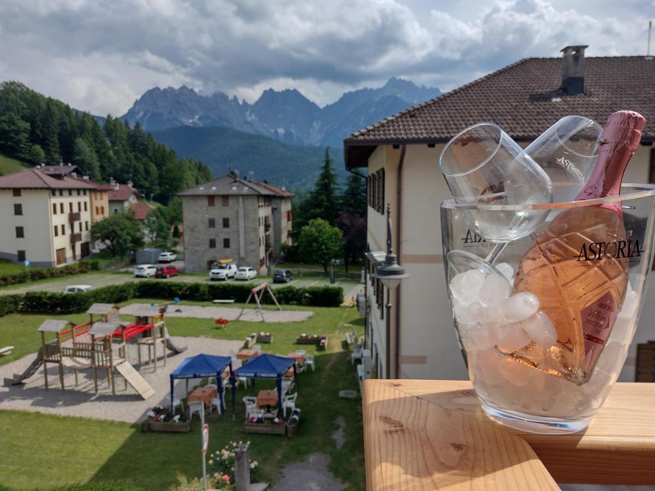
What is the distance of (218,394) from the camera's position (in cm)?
1488

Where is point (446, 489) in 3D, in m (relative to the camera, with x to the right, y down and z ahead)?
(0.18, 0.37, 0.72)

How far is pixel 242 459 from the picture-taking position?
10477mm

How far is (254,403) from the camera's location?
48.4ft

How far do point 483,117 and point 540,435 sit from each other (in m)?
11.1

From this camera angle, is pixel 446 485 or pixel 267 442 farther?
pixel 267 442

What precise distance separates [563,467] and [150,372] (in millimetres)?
20540

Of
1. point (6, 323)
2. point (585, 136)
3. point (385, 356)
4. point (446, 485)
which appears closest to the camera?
point (446, 485)

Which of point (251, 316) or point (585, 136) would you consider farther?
point (251, 316)

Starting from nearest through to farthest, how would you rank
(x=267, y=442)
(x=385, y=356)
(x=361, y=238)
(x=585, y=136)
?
(x=585, y=136)
(x=385, y=356)
(x=267, y=442)
(x=361, y=238)

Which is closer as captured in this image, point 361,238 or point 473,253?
point 473,253

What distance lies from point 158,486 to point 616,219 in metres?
12.0

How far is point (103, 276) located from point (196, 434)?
115 feet

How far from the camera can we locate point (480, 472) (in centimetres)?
77

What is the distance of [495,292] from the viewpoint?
0.97 meters

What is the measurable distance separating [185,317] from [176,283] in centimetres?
603

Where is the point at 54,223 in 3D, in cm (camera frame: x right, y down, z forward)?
(-2769, -218, 4831)

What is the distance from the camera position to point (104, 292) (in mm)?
31562

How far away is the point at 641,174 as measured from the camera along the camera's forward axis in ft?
33.0

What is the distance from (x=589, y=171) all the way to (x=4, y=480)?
14.0 metres

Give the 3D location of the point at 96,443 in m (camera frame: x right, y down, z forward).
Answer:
(-6.30, 5.42, 13.03)

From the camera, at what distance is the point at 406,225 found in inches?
413

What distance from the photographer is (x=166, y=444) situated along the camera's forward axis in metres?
12.9
